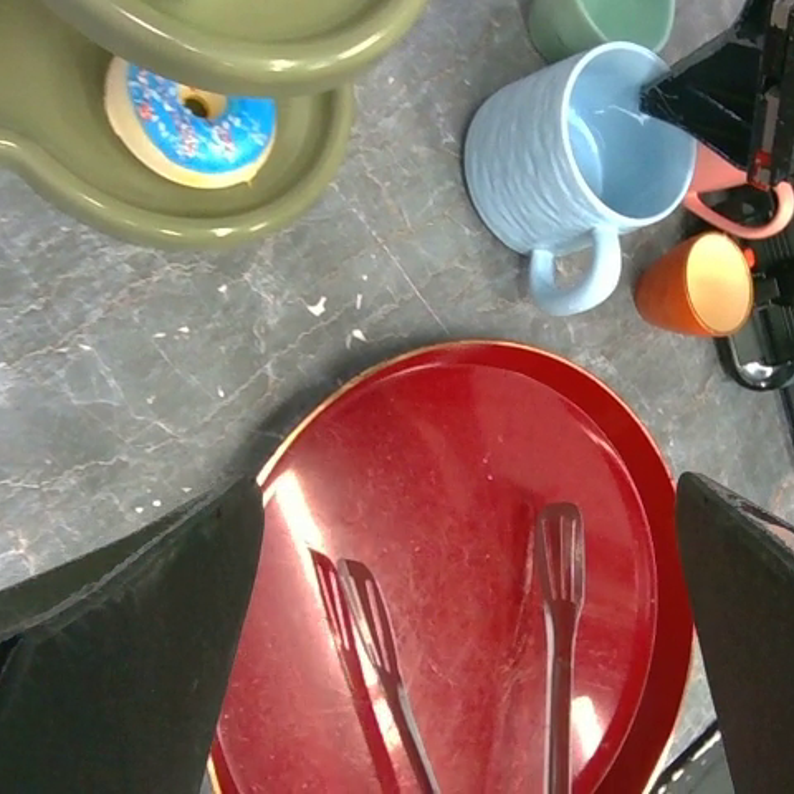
(1) How far does the arm still need to advance before the fingertips are even with the orange cup at x=693, y=296?
A) 52cm
B) 76cm
C) 24cm
D) 35cm
Solution: C
(2) The blue mug at x=533, y=139 within 40cm of the fingers' ends?
A) Yes
B) No
Solution: A
(3) How big is the gap between the gripper tips and the red plate at x=475, y=430?
A) 52cm
B) 25cm
Solution: B
(4) Relative to my fingertips, how far to the side is the orange cup at x=693, y=296?
A) 13cm left
B) 13cm right
Solution: B
